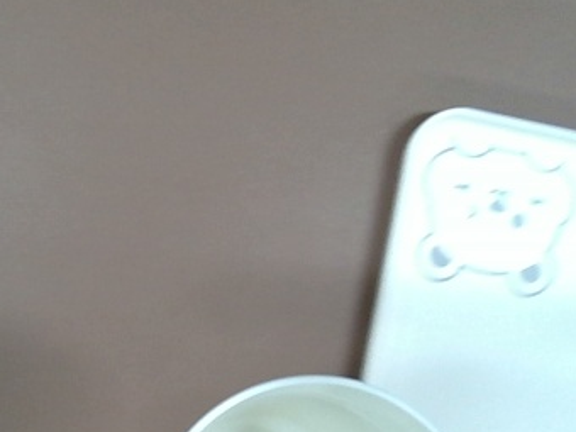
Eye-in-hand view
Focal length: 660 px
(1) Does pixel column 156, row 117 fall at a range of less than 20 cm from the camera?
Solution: No.
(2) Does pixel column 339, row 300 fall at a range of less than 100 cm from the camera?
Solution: Yes.
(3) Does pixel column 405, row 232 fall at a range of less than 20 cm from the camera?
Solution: No.
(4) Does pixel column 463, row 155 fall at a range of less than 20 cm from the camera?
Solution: No.
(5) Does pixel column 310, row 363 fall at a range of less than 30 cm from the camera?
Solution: No.
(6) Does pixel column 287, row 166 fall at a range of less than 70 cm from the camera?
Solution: Yes.
